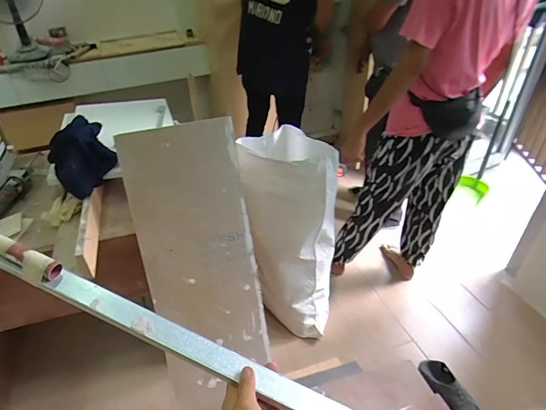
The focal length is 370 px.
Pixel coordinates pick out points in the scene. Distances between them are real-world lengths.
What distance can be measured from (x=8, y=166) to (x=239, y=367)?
3.842ft

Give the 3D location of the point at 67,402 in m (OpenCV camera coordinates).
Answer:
(-0.823, 0.790, 1.409)

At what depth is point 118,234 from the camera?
40.03 inches

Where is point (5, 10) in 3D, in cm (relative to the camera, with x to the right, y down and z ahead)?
(-167.2, -121.8, 215.4)

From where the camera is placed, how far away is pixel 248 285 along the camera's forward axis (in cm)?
116.5

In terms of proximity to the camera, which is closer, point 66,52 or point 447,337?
point 447,337

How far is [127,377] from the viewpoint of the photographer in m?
1.48

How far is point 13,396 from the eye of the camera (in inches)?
51.77

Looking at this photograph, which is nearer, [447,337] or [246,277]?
[246,277]

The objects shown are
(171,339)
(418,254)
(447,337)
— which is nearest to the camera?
(171,339)

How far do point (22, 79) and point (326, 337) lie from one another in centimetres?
233.8

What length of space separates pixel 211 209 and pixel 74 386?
1014 millimetres

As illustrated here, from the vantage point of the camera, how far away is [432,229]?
5.655 ft

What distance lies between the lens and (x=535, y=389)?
1.43 m

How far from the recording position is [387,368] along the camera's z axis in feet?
4.96

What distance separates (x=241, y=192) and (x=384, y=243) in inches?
49.54

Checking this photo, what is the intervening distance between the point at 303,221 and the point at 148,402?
1.00m

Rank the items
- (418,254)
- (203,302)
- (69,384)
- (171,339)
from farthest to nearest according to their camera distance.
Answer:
(418,254) > (69,384) > (203,302) > (171,339)

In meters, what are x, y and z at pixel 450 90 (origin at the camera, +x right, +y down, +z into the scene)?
(0.567, -0.367, 1.226)

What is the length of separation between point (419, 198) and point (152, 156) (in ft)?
4.05

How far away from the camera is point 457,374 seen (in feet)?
4.91

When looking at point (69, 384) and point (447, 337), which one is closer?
point (69, 384)

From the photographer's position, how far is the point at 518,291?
6.152 ft
